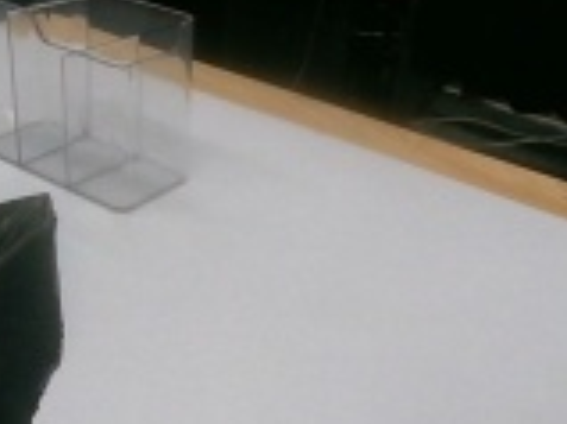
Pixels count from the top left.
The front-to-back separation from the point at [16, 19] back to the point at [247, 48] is 130.6 centimetres.
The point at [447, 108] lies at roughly 228.3 centimetres from the camera.
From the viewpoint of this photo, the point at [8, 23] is 41.8 centimetres away.
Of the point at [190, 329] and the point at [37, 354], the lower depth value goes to the point at [37, 354].
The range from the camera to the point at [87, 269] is 38.4 centimetres.
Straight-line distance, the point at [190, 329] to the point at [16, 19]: 19.8 centimetres.
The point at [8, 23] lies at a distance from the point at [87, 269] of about 14.4 centimetres.
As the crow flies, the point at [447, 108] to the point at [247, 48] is 79.7 centimetres.
